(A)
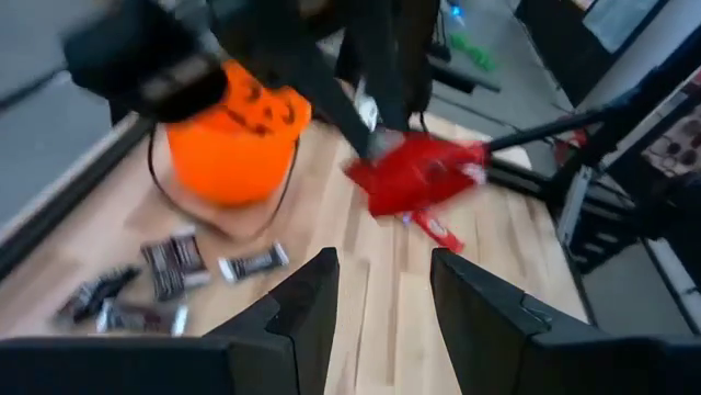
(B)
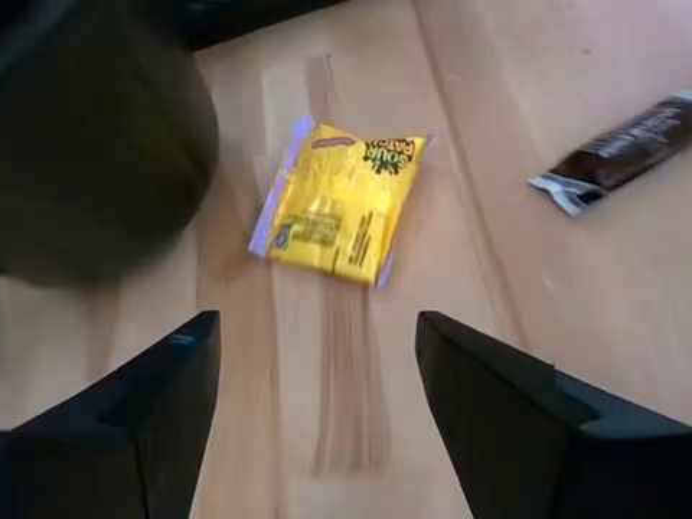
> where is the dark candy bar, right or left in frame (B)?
right
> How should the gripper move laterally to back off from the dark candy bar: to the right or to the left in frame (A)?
right
